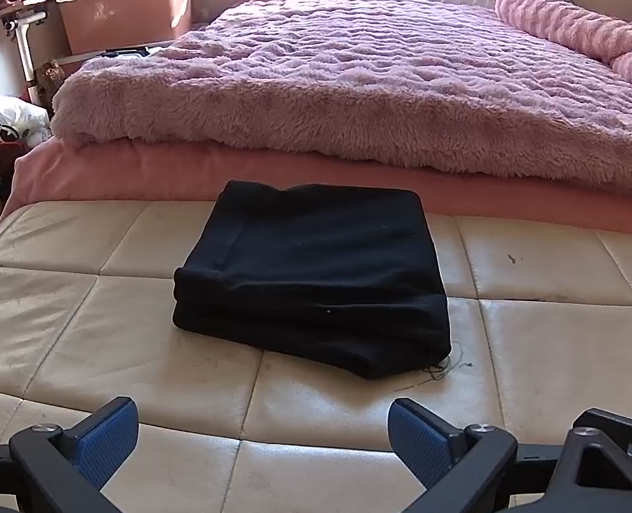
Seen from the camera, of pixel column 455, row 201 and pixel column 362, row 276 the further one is pixel column 455, row 201.
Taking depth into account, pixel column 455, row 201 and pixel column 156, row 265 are 14.6 in apart.
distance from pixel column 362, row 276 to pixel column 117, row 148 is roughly 16.9 in
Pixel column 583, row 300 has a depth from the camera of 17.6 in.
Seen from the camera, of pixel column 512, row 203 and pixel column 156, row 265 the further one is pixel column 512, row 203.
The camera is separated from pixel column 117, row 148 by 25.1 in.
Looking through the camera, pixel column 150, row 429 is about 12.7 in away.
